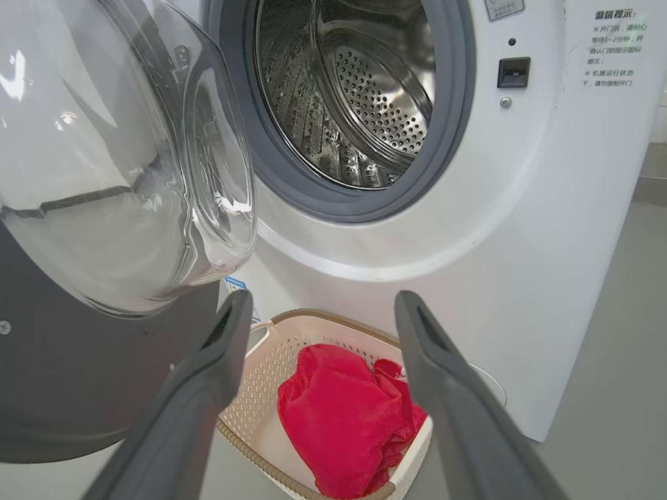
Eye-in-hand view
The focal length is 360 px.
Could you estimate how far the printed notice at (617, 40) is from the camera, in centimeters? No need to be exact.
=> Its depth is about 22 centimeters.
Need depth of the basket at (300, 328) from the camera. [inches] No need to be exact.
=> It's 23 inches away.
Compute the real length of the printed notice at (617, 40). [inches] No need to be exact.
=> I make the printed notice at (617, 40) about 2 inches.
